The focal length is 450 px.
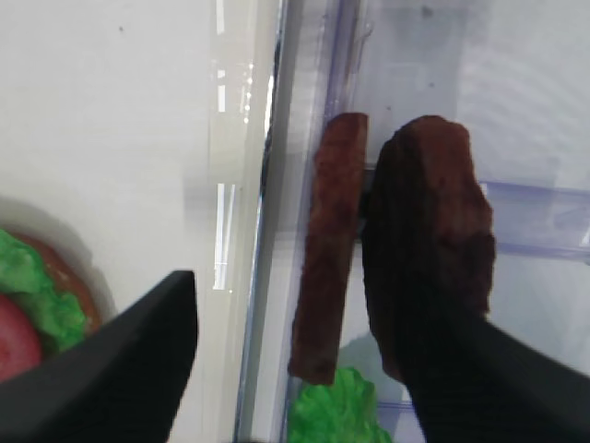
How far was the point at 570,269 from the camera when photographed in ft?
0.741

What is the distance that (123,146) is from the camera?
0.192 m

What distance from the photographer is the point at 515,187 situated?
0.210m

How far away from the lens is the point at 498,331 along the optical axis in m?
0.087

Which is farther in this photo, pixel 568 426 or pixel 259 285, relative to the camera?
pixel 259 285

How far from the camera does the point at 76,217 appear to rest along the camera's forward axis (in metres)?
0.200

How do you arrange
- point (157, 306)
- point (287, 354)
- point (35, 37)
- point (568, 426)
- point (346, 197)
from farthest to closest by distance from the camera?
1. point (287, 354)
2. point (35, 37)
3. point (346, 197)
4. point (157, 306)
5. point (568, 426)

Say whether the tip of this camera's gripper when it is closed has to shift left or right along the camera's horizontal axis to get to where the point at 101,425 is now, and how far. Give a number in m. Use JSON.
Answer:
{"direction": "left", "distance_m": 0.028}

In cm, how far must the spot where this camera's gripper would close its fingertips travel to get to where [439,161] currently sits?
5.6

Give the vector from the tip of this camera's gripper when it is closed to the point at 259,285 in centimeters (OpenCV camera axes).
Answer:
(-1.8, 1.3, 9.7)

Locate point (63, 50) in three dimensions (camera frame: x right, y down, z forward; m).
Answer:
(-0.092, -0.062, 0.178)

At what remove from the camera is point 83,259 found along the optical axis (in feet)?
0.677

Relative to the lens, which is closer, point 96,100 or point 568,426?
point 568,426

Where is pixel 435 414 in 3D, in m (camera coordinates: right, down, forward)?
(0.029, 0.043, 0.095)

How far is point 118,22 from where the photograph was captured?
177 millimetres

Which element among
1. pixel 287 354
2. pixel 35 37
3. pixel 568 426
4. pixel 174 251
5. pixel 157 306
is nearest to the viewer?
pixel 568 426

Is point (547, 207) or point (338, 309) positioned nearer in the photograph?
point (338, 309)

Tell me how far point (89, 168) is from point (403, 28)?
14.4 cm

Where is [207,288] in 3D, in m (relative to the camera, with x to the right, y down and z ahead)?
(-0.043, 0.039, 0.215)

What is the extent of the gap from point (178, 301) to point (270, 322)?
129 mm

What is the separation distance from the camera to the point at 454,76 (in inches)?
7.60

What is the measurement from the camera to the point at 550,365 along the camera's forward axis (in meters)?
0.075

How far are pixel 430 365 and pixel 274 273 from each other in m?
0.126

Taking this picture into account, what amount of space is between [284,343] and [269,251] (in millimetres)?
52

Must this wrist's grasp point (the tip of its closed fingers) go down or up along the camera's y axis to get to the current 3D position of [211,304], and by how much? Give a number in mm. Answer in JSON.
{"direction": "down", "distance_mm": 22}

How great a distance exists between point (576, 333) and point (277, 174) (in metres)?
0.179
